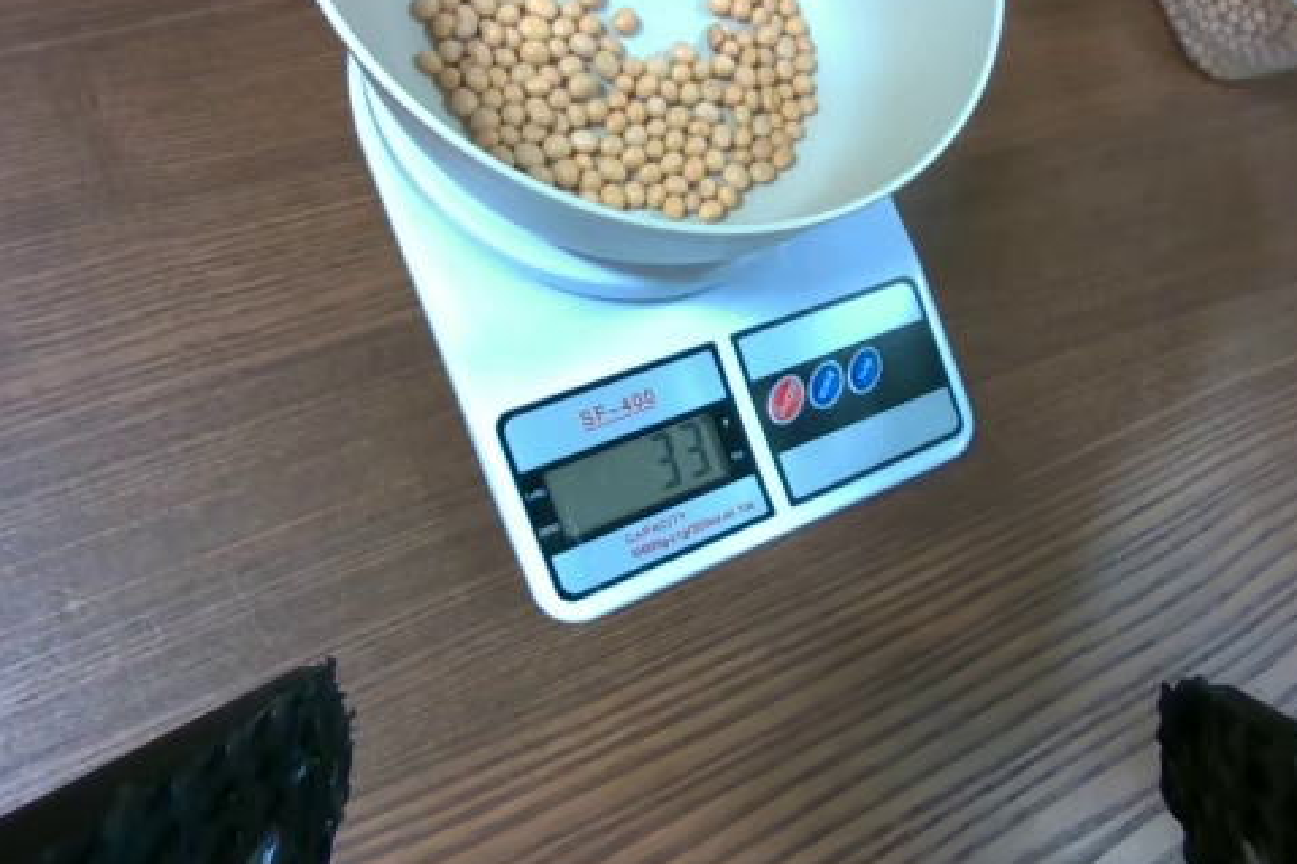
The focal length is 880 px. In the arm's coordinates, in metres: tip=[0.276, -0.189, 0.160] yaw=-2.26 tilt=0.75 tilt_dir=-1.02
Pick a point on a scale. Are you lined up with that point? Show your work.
Scale: pixel (705, 399)
Going straight down, the gripper lands at: (600, 660)
Error right in the image ~ 0.024 m
Error up in the image ~ 0.076 m
Image right, in the arm's axes = (cos(yaw), sin(yaw)) = (cos(-2.26), sin(-2.26)) = (-0.636, -0.772)
Image up, in the arm's axes = (-sin(yaw), cos(yaw)) = (0.772, -0.636)
Move = error right * image right + error up * image up = 0.024 * (-0.636, -0.772) + 0.076 * (0.772, -0.636) = (0.043, -0.067) m
New position = tip + move = (0.276, -0.189) + (0.043, -0.067) = (0.319, -0.256) m
Distance to move = sqrt(0.043**2 + (-0.067)**2) = 0.080 m
Lined up (within 0.02 m)? 0.080 >= 0.02, so no
